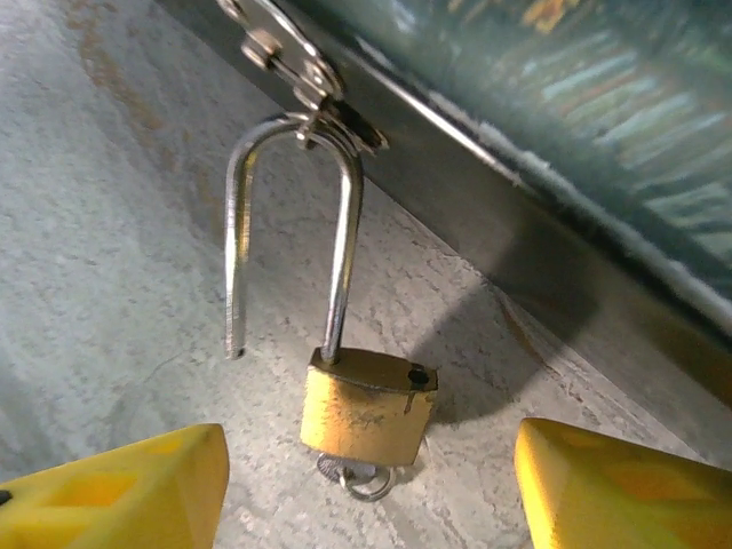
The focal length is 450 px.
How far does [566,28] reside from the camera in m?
0.040

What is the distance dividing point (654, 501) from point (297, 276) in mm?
99

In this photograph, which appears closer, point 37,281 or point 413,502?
point 413,502

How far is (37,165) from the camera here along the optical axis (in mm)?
156

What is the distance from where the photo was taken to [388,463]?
0.107 meters

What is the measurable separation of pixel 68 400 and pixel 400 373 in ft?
0.371

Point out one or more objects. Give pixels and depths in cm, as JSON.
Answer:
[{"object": "latch", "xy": [286, 63], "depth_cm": 6.1}, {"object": "padlock", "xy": [368, 403], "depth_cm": 10.0}]

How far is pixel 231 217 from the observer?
0.267 feet

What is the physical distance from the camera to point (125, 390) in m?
0.140

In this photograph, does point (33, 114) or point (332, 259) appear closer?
point (332, 259)

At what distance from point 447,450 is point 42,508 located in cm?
9.0

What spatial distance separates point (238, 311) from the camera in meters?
0.092

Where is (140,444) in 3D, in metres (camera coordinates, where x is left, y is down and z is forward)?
(0.041, 0.031, 0.081)

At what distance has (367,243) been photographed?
0.426 feet

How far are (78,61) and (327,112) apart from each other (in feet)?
0.461

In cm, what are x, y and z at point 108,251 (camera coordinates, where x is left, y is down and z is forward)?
(8.6, -0.8, 14.6)

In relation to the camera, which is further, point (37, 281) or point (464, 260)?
point (37, 281)

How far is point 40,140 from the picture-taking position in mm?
157
